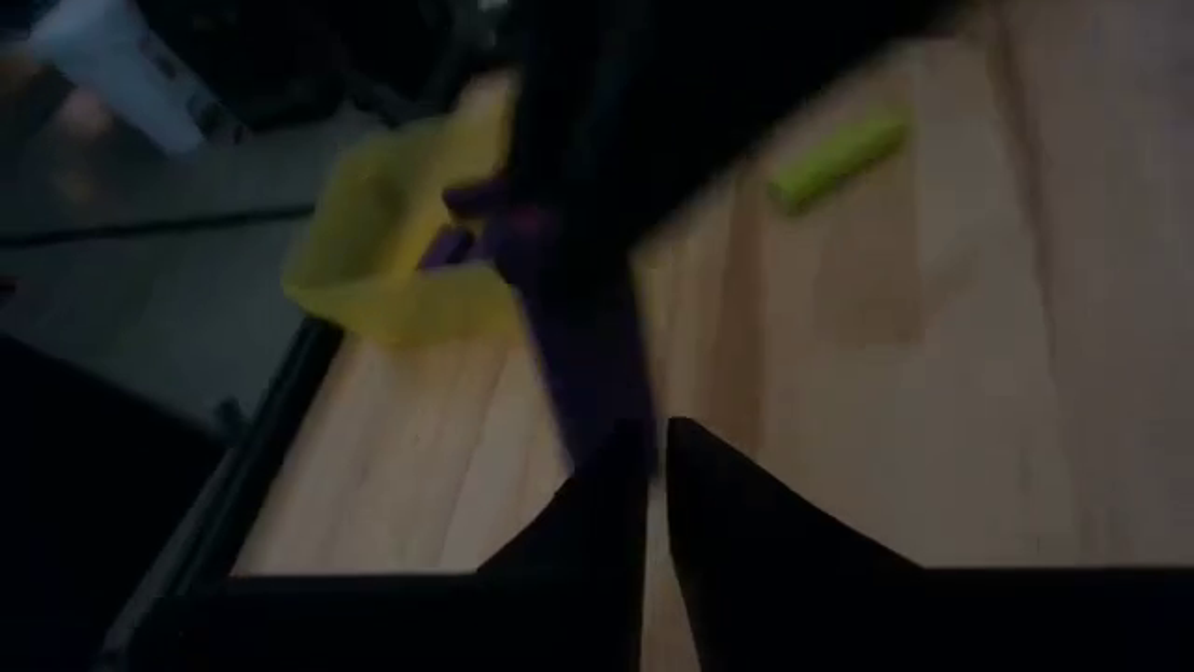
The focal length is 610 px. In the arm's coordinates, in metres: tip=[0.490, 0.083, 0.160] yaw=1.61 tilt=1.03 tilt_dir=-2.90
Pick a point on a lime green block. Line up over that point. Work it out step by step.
Lime green block: pixel (864, 142)
Going straight down, the gripper lands at: (766, 627)
Gap right in the picture ≈ 0.091 m
Gap up in the picture ≈ 0.221 m
Picture right, in the arm's axes = (cos(yaw), sin(yaw)) = (cos(1.61), sin(1.61)) = (-0.039, 0.999)
Picture up, in the arm's axes = (-sin(yaw), cos(yaw)) = (-0.999, -0.039)
Move = gap right × picture right + gap up × picture up = 0.091 × (-0.039, 0.999) + 0.221 × (-0.999, -0.039) = (-0.224, 0.082) m
New position = tip + move = (0.490, 0.083) + (-0.224, 0.082) = (0.266, 0.165) m
Distance to move = √((-0.224)² + 0.082²) = 0.239 m
Lined up before moving (within 0.02 m)? 0.239 ≥ 0.02, so no
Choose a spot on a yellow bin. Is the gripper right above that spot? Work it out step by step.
Yellow bin: pixel (450, 159)
Going straight down, the gripper lands at: (766, 627)
Gap right in the picture ≈ -0.147 m
Gap up in the picture ≈ 0.279 m
Picture right, in the arm's axes = (cos(yaw), sin(yaw)) = (cos(1.61), sin(1.61)) = (-0.039, 0.999)
Picture up, in the arm's axes = (-sin(yaw), cos(yaw)) = (-0.999, -0.039)
Move = gap right × picture right + gap up × picture up = -0.147 × (-0.039, 0.999) + 0.279 × (-0.999, -0.039) = (-0.273, -0.158) m
New position = tip + move = (0.490, 0.083) + (-0.273, -0.158) = (0.217, -0.075) m
Distance to move = √((-0.273)² + (-0.158)²) = 0.315 m
Lined up (within 0.02 m)? 0.315 ≥ 0.02, so no
